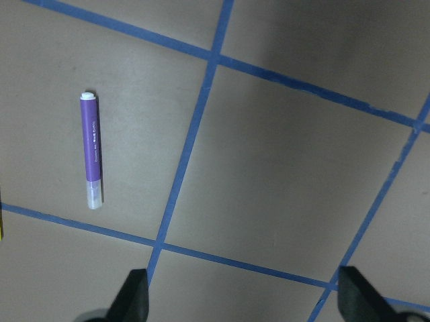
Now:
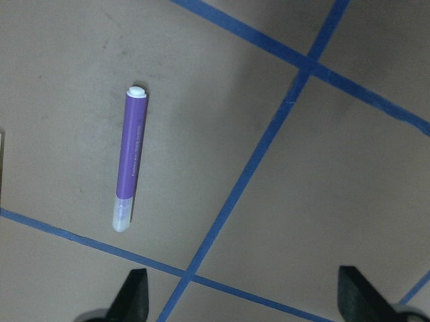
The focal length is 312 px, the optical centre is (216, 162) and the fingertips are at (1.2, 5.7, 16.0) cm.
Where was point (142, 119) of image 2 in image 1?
[95, 116]
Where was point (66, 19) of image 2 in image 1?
[28, 50]
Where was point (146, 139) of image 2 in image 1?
[102, 132]
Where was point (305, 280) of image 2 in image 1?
[258, 238]
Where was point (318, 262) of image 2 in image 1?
[264, 220]
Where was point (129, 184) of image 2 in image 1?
[94, 169]
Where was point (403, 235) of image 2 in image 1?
[332, 187]
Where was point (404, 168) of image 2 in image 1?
[314, 128]
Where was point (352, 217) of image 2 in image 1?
[282, 176]
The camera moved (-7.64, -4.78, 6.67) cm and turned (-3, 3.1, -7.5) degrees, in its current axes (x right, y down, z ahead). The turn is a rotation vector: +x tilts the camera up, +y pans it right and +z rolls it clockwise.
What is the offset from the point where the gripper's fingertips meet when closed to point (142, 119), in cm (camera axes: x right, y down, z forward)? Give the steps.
In image 1: (95, 116)
Lens distortion: small
Without the rotation = (95, 116) rotated by (3, -3.1, 7.5) degrees = (82, 81)
Disparity in x = 82 − 142 = -60 px
Pixels from centre = 82 − 216 = -134 px
Depth = (focal length × move right − pixels from centre × move ahead) ÷ disparity = (312 × (-7.64) − (-134) × 6.67) ÷ (-60) = (-2383.68 − (-893.78)) ÷ (-60) = -1489.9 ÷ (-60) = 24.8 cm
Right of the camera = (x − centre x) × depth ÷ focal length = (142 − 216) × 24.8 ÷ 312 = -5.9 cm
Down from the camera = (y − centre y) × depth ÷ focal length = (119 − 162) × 24.8 ÷ 312 = -3.4 cm
From the fingertips = (right, down, depth) − fingertips = (-5.9, -3.4, 24.8) − (1.2, 5.7, 16.0) = (-7.1, -9.1, 8.8) cm
Would closing now pinch that exact spot? no
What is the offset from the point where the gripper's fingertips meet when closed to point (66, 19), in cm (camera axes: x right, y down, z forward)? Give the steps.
In image 1: (28, 50)
Lens distortion: small
Without the rotation = (28, 50) rotated by (3, -3.1, 7.5) degrees = (18, 1)
Disparity in x = 18 − 66 = -48 px
Pixels from centre = 18 − 216 = -198 px
Depth = (focal length × move right − pixels from centre × move ahead) ÷ disparity = (312 × (-7.64) − (-198) × 6.67) ÷ (-48) = (-2383.68 − (-1320.66)) ÷ (-48) = -1063.02 ÷ (-48) = 22.1 cm
Right of the camera = (x − centre x) × depth ÷ focal length = (66 − 216) × 22.1 ÷ 312 = -10.6 cm
Down from the camera = (y − centre y) × depth ÷ focal length = (19 − 162) × 22.1 ÷ 312 = -10.1 cm
From the fingertips = (right, down, depth) − fingertips = (-10.6, -10.1, 22.1) − (1.2, 5.7, 16.0) = (-11.8, -15.8, 6.1) cm
Would closing now pinch that exact spot? no
